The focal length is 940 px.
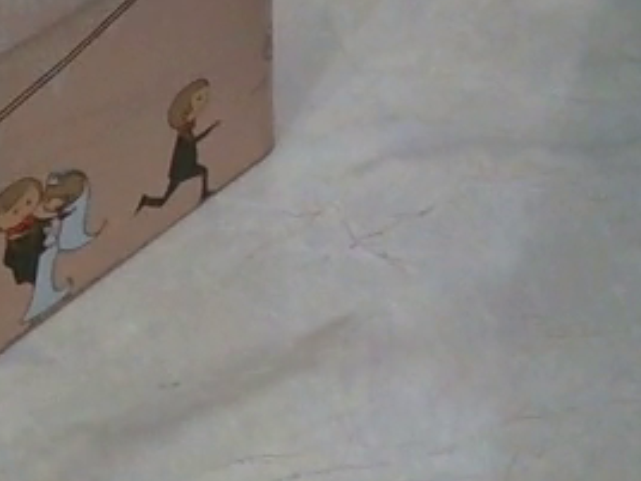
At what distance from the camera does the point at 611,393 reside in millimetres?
203

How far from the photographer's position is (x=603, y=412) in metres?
0.199

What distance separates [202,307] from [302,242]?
0.101 feet

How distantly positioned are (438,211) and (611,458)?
75 millimetres

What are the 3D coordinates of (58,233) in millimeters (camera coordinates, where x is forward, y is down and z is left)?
(198, -2, 56)

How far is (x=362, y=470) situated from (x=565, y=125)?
12.1cm

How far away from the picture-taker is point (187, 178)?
0.740ft

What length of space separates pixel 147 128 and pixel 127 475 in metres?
0.075

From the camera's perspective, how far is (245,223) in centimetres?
23.3

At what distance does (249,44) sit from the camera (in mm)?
220

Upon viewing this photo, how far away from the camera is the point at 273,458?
0.617 feet

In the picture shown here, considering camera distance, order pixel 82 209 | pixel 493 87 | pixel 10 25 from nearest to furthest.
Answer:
pixel 10 25
pixel 82 209
pixel 493 87

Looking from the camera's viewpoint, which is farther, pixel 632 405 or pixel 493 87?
pixel 493 87

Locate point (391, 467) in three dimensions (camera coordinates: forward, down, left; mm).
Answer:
(187, 46, -14)

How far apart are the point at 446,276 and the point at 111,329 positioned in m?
0.078

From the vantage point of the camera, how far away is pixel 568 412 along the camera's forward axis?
0.652 ft

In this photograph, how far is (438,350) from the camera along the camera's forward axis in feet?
0.684

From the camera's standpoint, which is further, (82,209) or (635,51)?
(635,51)

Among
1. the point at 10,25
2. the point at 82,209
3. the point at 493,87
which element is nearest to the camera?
the point at 10,25

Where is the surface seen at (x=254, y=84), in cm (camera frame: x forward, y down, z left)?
(22.9, -3.7, 1.6)

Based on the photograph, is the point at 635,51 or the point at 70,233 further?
the point at 635,51

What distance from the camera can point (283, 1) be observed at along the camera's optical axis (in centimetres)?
30.1
